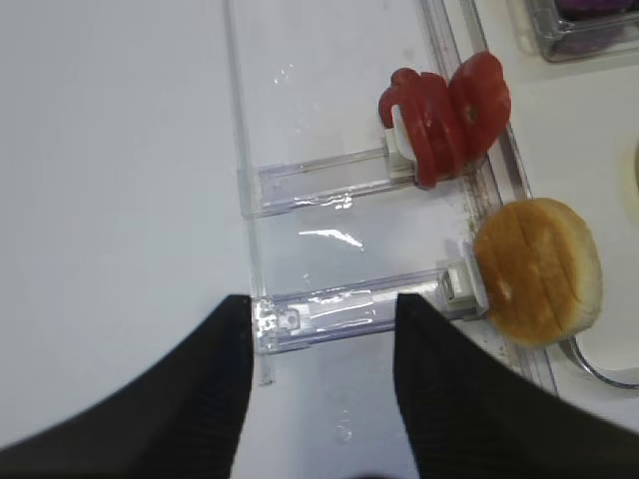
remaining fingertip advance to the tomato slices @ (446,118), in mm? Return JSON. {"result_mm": 216}
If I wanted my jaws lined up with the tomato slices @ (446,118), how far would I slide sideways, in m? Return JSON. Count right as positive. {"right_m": 0.083}
